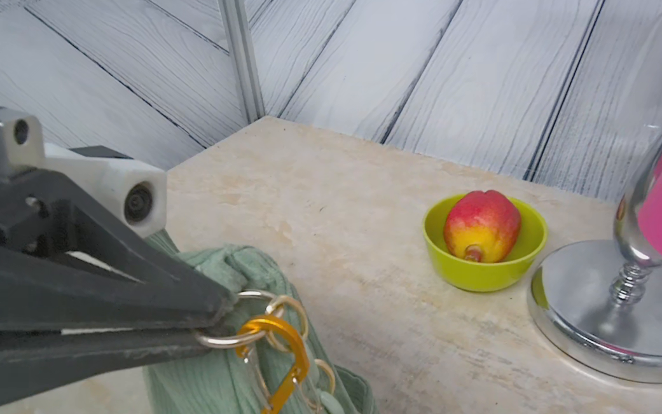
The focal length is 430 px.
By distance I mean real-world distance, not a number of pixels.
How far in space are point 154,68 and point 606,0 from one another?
0.56 metres

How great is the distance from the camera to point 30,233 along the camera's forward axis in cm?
12.1

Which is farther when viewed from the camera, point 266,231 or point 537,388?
point 266,231

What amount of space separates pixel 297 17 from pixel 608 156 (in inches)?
17.68

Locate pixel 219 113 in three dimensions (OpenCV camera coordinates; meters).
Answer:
(-0.187, -0.138, 0.745)

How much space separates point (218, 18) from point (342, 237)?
0.42 metres

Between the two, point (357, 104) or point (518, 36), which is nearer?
point (518, 36)

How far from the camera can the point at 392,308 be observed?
387mm

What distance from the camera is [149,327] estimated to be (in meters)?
0.12

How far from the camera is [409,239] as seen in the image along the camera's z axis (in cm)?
46.4

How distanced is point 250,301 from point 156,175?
0.09m

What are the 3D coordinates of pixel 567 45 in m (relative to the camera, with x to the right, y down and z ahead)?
(0.250, -0.154, 0.485)

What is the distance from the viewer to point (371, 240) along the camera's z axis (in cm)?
46.7

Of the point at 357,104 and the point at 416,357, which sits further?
the point at 357,104

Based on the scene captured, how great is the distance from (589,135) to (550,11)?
0.13 m

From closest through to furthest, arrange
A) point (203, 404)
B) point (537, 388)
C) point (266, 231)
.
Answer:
point (203, 404)
point (537, 388)
point (266, 231)

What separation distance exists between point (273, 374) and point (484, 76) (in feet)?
1.62

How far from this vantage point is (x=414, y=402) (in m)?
0.31

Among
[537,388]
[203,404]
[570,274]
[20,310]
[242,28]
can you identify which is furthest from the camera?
[242,28]

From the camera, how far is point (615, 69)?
0.47 meters

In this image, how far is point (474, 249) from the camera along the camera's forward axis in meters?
0.38

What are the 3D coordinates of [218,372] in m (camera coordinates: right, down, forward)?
(-0.039, 0.054, 0.143)

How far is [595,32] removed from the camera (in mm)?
466
